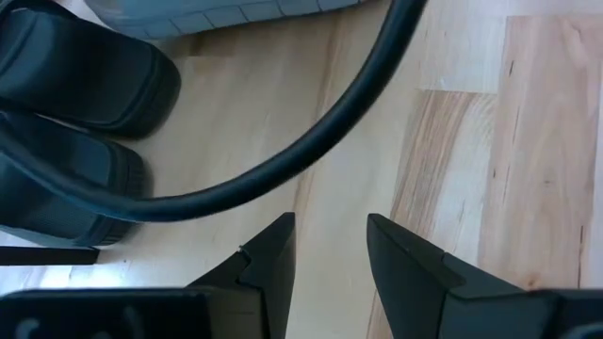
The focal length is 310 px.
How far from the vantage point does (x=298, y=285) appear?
17.0 centimetres

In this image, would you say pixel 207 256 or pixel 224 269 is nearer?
pixel 224 269

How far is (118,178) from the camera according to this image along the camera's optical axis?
19.4 cm

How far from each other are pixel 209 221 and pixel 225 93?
9.1 cm

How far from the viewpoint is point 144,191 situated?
0.709 feet

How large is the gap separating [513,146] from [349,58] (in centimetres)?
10.8

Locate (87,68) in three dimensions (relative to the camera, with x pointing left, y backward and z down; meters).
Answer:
(0.170, -0.236, -0.082)

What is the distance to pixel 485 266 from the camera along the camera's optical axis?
0.482 feet

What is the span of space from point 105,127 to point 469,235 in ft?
0.791

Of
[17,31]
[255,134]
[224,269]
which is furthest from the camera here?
[17,31]

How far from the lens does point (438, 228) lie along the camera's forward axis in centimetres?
15.7

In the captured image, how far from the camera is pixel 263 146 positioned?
19.9 cm

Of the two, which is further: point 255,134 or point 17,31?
point 17,31

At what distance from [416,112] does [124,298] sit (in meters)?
0.172

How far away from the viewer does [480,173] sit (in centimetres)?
15.8

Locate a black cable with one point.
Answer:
(311, 133)

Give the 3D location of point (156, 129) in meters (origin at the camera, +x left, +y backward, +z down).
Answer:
(0.111, -0.228, -0.033)

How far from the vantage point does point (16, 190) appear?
0.230 meters
